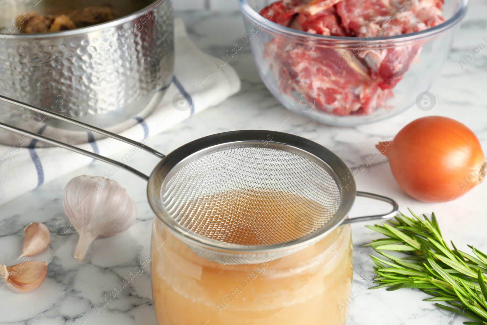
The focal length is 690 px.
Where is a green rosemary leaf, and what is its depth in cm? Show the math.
Pixel: (403, 261)
Endpoints: (375, 250), (425, 270)
Size in pixels = √((425 - 375)² + (270 - 250)²) = 54 px
Real size ≈ 3.0 cm
Distance = focal length × real size / size in pixels = 690 × 3.0 / 54 = 38.3 cm
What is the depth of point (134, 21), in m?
0.449
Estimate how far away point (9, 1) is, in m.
0.522
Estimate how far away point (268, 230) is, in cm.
35.2
